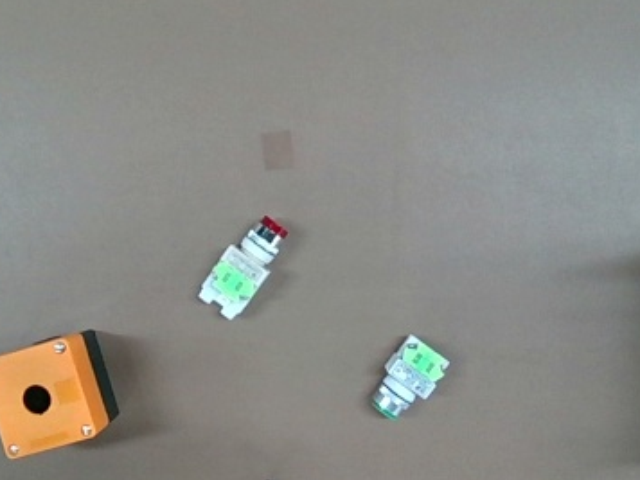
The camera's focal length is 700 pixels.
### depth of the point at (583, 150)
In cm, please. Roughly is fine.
56

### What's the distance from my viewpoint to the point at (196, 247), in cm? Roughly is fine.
56

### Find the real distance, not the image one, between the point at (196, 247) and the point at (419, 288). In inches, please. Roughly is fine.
7

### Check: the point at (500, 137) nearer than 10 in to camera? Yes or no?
no

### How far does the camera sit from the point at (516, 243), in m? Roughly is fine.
0.56

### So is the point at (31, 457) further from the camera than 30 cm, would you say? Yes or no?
yes

